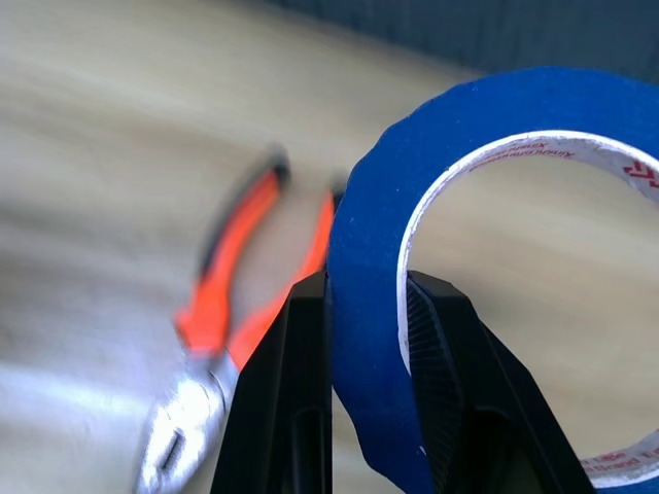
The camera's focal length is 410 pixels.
Tell me which of pixel (256,242) and pixel (246,71) is more distant from the lens. Answer: Pixel (246,71)
Tell me the distance between pixel (246,71) and pixel (642,339). A rough figure will do. Answer: 11 in
What's the distance from my viewpoint to pixel (238,85)? A rough figure will do. Answer: 9 in
